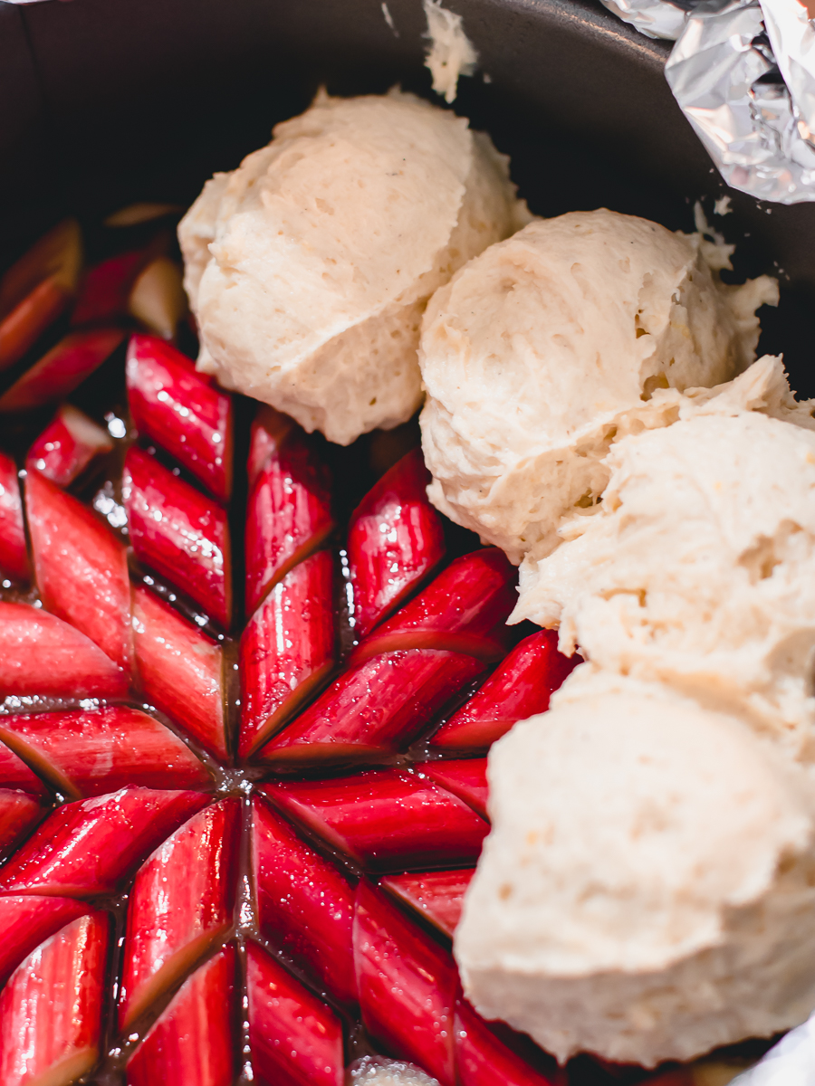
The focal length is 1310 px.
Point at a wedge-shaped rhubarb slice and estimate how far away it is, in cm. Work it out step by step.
Location: (374, 707)
Edges: (263, 759), (476, 659)
Size in pixels = √((476 - 263)² + (759 - 659)²) = 235 px
Physical size ≈ 3.9 cm
Depth = focal length × physical size / size in pixels = 1310 × 3.9 / 235 = 21.7 cm
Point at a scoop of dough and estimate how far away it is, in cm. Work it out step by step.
Location: (566, 363)
Edges: (429, 493), (700, 235)
Size in pixels = √((700 - 429)² + (493 - 235)²) = 374 px
Physical size ≈ 6.0 cm
Depth = focal length × physical size / size in pixels = 1310 × 6.0 / 374 = 21.0 cm
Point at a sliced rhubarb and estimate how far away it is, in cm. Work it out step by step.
Location: (179, 906)
Edges: (120, 1027), (229, 799)
Size in pixels = √((229 - 120)² + (1027 - 799)²) = 253 px
Physical size ≈ 3.9 cm
Depth = focal length × physical size / size in pixels = 1310 × 3.9 / 253 = 20.2 cm
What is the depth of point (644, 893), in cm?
17.0
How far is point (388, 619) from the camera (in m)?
0.224
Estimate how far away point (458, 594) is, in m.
0.220
